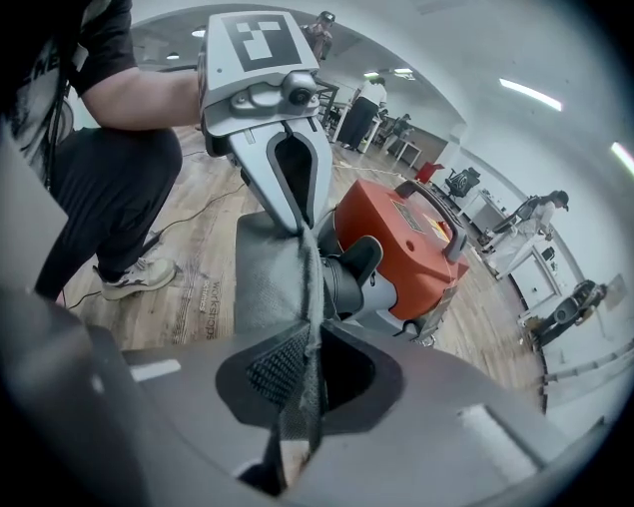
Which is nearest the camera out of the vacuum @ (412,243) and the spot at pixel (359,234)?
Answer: The closer one is the vacuum @ (412,243).
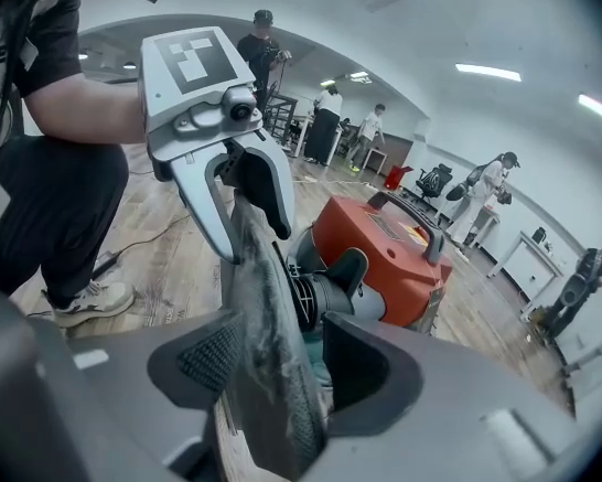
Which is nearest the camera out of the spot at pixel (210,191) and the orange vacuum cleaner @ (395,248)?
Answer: The closer one is the spot at pixel (210,191).
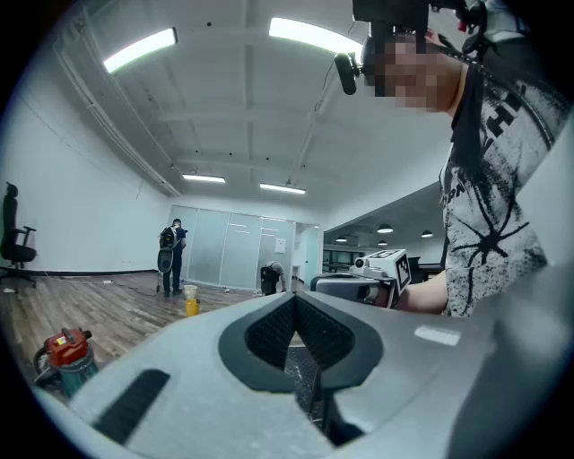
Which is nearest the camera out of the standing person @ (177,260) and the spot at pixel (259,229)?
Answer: The closer one is the standing person @ (177,260).
